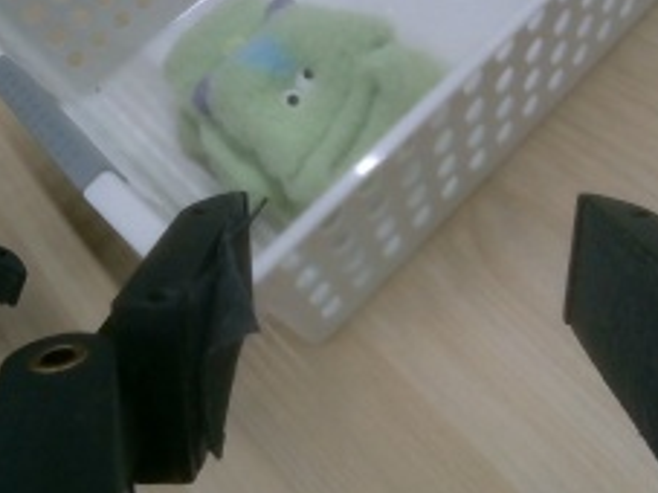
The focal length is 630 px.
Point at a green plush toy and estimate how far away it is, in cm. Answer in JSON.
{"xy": [297, 76], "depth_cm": 28.4}
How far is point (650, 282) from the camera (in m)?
0.081
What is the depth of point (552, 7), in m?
0.189
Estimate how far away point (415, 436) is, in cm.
21.1
